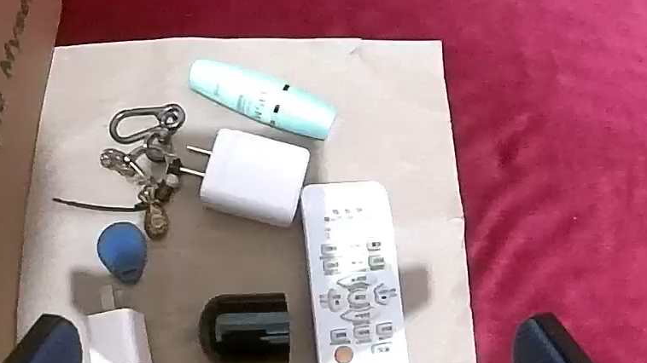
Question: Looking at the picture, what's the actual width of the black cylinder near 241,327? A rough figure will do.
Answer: 0.04 metres

